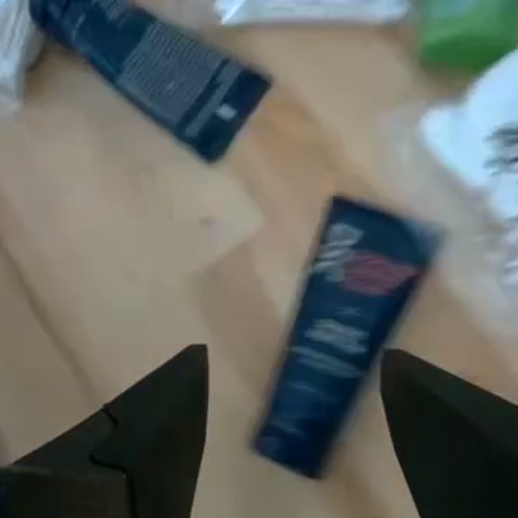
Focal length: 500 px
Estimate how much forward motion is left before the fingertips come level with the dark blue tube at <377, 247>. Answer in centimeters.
Approximately 9.5 centimeters.
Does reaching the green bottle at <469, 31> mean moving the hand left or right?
Confirmed: right.
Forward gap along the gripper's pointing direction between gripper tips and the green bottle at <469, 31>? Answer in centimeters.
Roughly 11.2 centimeters ahead of the tips.
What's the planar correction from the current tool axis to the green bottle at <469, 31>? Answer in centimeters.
Go 7.3 centimeters right and 8.0 centimeters up.
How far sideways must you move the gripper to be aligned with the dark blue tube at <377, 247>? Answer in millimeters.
It comes to 40 millimeters right.
